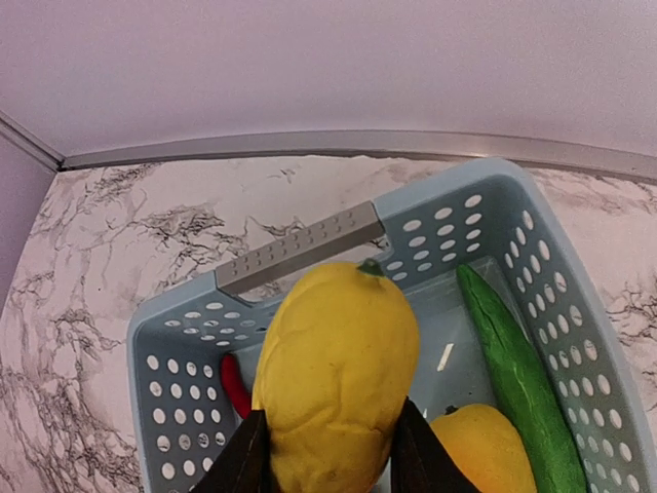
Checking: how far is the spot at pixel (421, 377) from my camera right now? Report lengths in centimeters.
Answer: About 18.5 centimetres from the camera.
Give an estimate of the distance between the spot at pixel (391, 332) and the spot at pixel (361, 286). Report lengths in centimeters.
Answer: Approximately 1.3 centimetres.
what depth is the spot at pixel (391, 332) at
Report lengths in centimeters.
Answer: About 8.0 centimetres.
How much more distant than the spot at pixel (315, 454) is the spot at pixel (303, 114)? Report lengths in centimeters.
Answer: About 21.4 centimetres further away.
